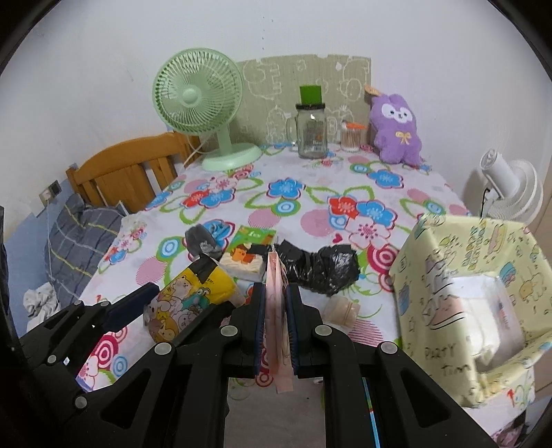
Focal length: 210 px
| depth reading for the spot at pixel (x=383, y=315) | 19 centimeters. |
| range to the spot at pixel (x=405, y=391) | 4 centimeters. |
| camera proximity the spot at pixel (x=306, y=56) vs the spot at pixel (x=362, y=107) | The spot at pixel (x=306, y=56). |
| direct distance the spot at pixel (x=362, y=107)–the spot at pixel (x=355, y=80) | 9 centimeters. |
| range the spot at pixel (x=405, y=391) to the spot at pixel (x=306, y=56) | 67 centimeters. |
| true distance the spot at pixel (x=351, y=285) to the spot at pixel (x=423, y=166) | 45 centimeters. |
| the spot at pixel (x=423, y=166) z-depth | 44 centimeters. |
